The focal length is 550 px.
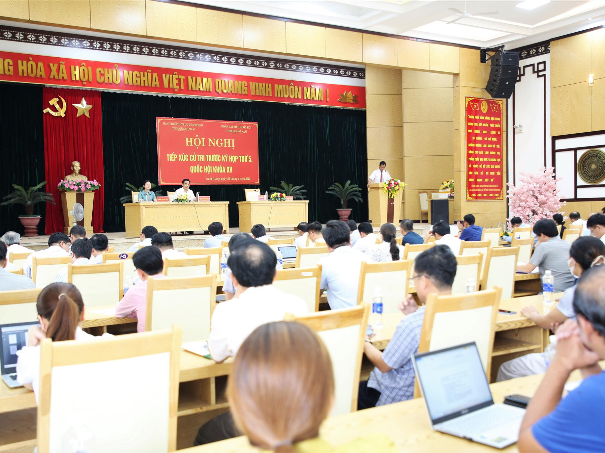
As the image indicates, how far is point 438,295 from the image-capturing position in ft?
7.02

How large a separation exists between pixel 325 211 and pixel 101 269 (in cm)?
1100

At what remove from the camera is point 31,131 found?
10.8 metres

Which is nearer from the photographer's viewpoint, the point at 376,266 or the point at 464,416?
the point at 464,416

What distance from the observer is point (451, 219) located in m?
12.3

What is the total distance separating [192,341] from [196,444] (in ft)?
2.81

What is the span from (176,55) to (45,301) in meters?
10.4

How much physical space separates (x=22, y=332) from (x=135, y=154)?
10.3 meters

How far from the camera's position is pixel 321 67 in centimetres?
1338

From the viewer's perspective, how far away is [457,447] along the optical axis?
52.7 inches

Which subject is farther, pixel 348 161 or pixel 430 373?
pixel 348 161

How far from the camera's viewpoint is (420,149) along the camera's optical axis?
13.6m

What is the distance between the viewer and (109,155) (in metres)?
11.6

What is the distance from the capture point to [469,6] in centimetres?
1021

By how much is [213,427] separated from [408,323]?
802mm

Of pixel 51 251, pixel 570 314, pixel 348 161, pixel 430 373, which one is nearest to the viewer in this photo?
pixel 430 373

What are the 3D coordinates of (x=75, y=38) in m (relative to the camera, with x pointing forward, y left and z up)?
(10.39, 4.31, 3.58)

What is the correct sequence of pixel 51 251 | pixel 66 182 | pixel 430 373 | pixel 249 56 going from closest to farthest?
pixel 430 373, pixel 51 251, pixel 66 182, pixel 249 56

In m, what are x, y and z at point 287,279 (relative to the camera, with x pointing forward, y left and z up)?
(3.36, 0.09, -0.33)

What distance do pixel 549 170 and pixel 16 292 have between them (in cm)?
1051

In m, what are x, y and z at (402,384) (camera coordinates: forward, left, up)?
(2.04, -0.37, -0.59)

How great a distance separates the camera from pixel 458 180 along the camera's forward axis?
12.1 m

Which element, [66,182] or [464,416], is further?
[66,182]
